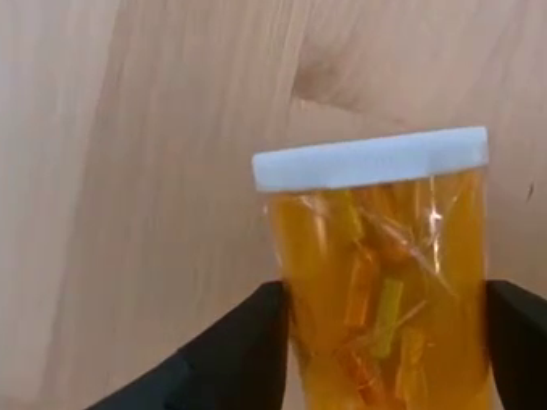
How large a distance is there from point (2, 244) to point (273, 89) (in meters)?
0.075

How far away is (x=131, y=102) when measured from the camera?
0.122m

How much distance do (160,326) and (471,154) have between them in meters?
0.082

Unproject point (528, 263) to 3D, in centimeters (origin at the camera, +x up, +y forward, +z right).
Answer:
(-1.3, 10.9, 5.6)

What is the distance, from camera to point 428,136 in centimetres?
8.7

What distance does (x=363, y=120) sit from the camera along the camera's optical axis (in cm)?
11.2

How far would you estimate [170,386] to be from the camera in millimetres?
67

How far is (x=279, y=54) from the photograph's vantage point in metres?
0.114

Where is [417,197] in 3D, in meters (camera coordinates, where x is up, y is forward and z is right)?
(0.001, 0.087, 0.025)

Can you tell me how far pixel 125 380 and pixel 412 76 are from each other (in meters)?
0.098

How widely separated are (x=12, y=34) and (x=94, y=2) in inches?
0.82

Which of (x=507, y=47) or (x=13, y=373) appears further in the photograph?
(x=13, y=373)

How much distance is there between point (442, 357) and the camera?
89mm

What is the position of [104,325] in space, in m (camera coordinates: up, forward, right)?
(-0.029, 0.131, -0.040)

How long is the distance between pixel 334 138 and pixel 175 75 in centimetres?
3.8

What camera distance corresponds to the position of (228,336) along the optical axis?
8.2 cm

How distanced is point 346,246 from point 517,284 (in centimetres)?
4.7

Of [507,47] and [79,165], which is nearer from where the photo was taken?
[507,47]

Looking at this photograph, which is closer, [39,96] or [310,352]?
[310,352]

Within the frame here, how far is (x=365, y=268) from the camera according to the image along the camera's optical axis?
0.089 metres

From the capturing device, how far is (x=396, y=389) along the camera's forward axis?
0.089 m
